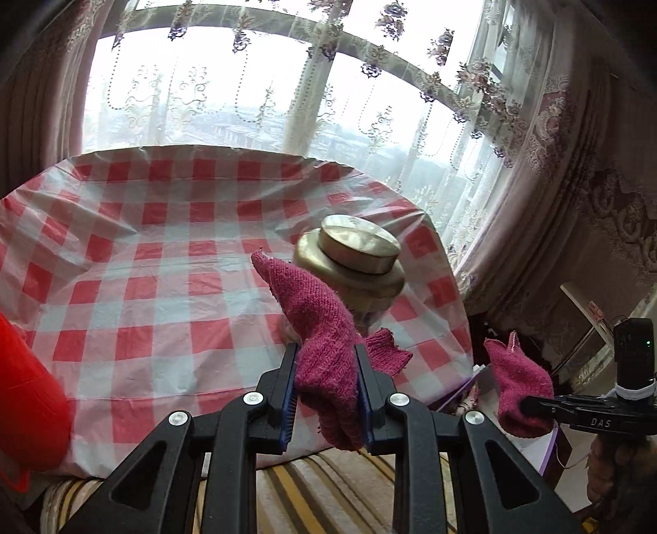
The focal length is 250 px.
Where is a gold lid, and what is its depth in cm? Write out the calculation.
Location: (352, 242)
Endpoints: (320, 230), (396, 258)
Size in the image = √((396 - 320)² + (258 - 230)²) = 81 px
Real size ≈ 8.6 cm
Depth = focal length · real size / size in the image = 250 · 8.6 / 81 = 26.5 cm
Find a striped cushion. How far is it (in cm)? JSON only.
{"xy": [329, 492], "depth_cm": 15.8}
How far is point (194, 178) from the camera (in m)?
0.50
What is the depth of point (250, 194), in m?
0.56
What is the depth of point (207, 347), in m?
0.29
